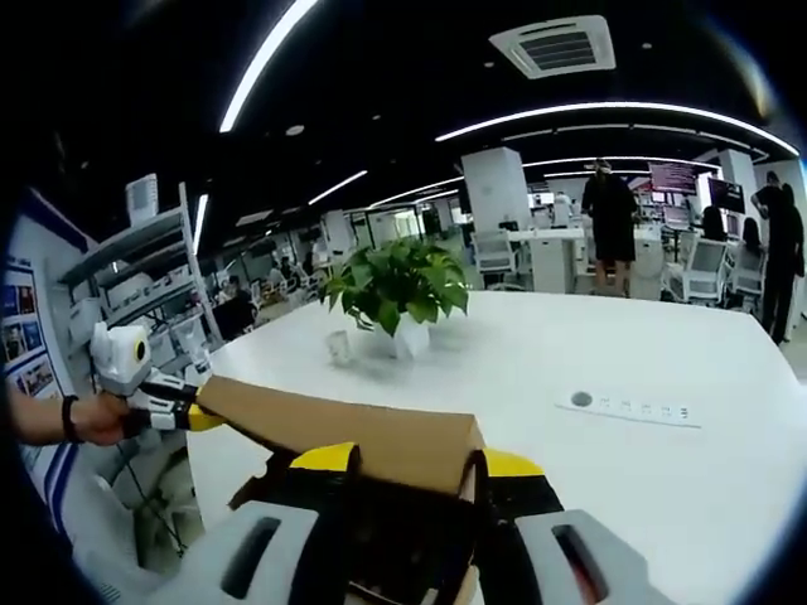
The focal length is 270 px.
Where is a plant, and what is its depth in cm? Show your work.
Position in the image: (397, 290)
Edge pixels: (341, 304), (460, 265)
Apparent size = √((460 - 341)² + (304 - 265)²) = 125 px
Real size ≈ 30.4 cm
Distance = focal length · real size / apparent size = 270 · 30.4 / 125 = 65.7 cm
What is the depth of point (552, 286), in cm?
286.0
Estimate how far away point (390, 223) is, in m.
5.734
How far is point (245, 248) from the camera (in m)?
5.110
